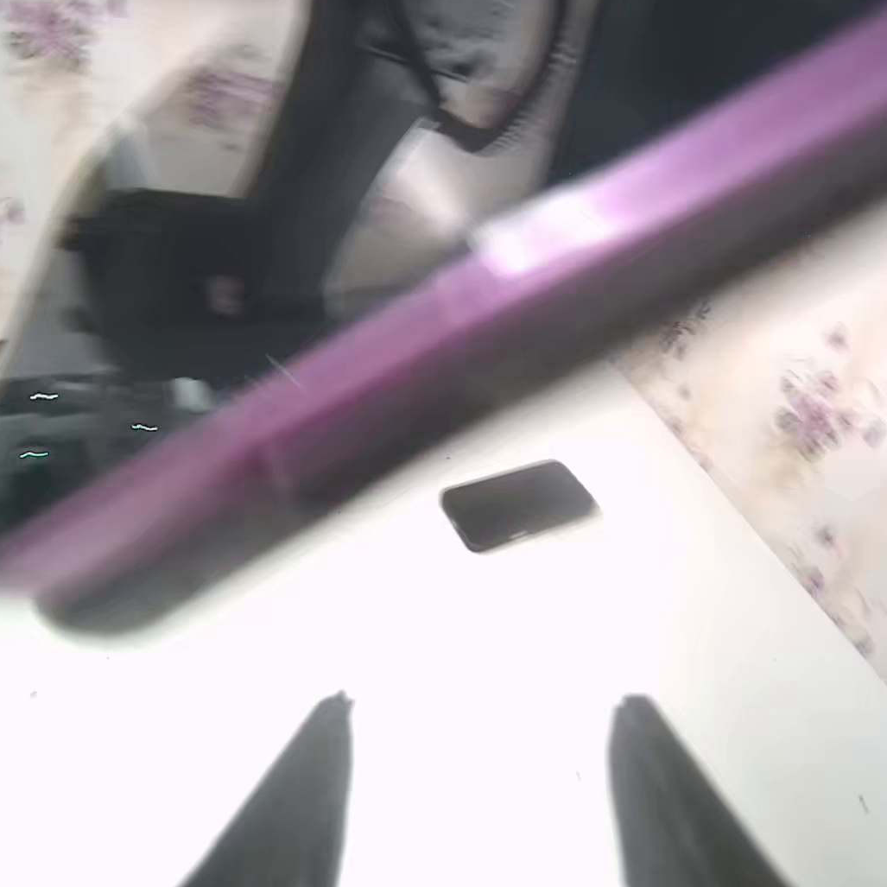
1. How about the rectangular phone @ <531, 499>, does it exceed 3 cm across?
yes
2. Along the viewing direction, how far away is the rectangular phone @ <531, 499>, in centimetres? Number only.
57.9
